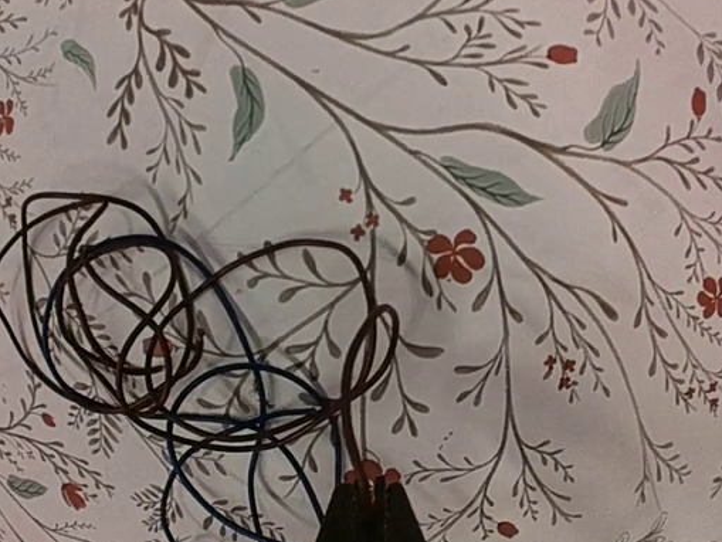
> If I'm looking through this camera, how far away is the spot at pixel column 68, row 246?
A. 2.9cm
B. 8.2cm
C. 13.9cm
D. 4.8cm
C
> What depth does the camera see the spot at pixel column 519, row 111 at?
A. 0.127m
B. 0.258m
A
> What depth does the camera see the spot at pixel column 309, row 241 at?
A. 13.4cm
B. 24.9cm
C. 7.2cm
A
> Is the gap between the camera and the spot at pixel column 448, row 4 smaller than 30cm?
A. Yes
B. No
A
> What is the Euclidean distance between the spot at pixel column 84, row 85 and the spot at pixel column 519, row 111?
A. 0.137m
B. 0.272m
A
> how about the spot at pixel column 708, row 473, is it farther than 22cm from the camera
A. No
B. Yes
A
